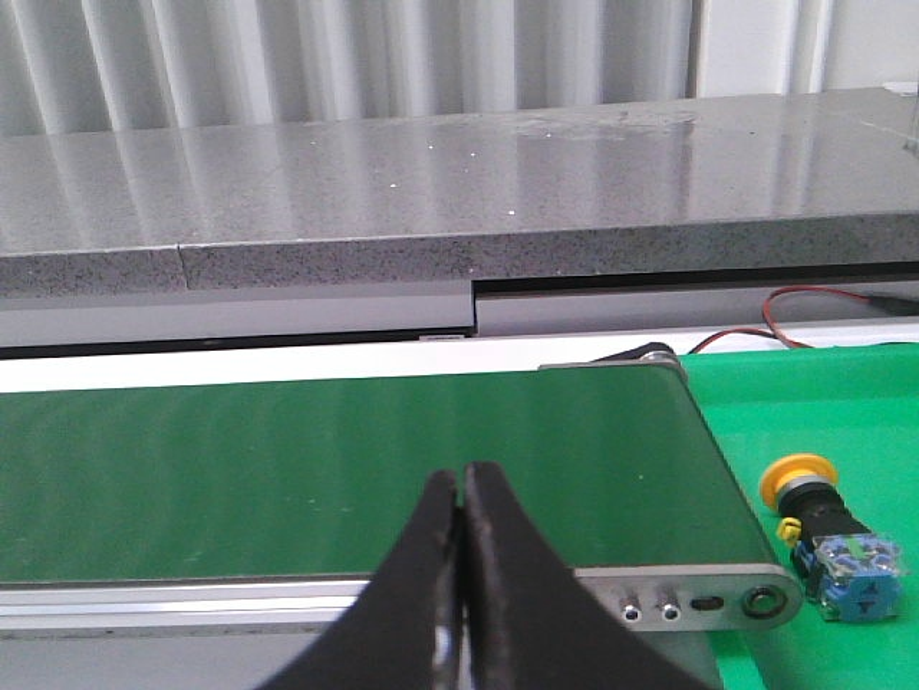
Prompt: In a per-half count of items, which half's total, left or right, does the button at (829, 532) not add to?
Response: left

Prompt: Splitting the image down the middle, would the right piece hold more or less of the button at (829, 532) than the left piece?
Response: more

